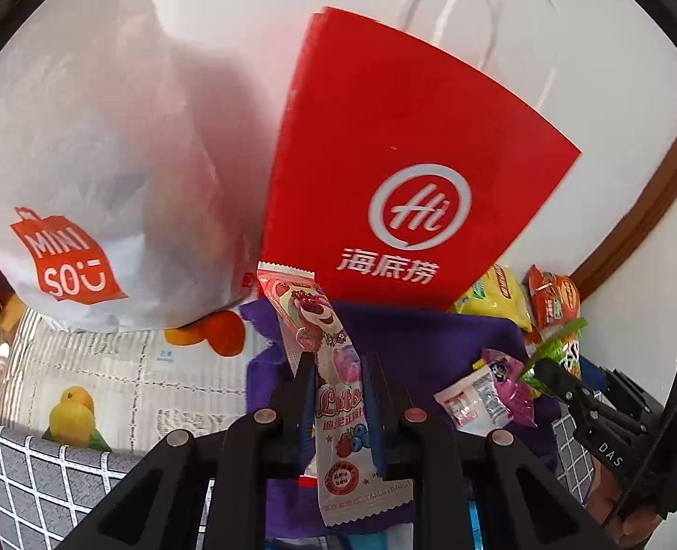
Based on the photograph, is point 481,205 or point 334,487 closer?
point 334,487

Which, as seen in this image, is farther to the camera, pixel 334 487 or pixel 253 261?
pixel 253 261

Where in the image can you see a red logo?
(71, 261)

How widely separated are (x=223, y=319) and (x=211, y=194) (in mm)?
127

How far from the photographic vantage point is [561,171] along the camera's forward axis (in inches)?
7.08

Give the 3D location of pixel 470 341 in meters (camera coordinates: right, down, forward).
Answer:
(0.168, 0.084, 0.332)

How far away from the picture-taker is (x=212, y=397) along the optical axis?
0.212 m

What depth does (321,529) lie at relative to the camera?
5.39 inches

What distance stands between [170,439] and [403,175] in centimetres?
19.4

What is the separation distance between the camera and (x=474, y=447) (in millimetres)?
65

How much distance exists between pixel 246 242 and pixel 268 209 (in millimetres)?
95

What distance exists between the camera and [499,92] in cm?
13.7

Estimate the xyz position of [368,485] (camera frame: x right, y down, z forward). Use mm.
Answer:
(11, 79, 86)

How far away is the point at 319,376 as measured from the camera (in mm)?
109

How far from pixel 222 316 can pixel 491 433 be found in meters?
0.261

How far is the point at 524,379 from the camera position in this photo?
174 mm

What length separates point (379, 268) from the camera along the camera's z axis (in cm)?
25.8

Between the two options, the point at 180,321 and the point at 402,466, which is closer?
the point at 402,466

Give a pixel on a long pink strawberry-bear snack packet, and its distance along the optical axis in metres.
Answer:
(329,370), 0.112 metres

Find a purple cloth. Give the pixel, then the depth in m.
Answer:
(418, 337), 0.315 m
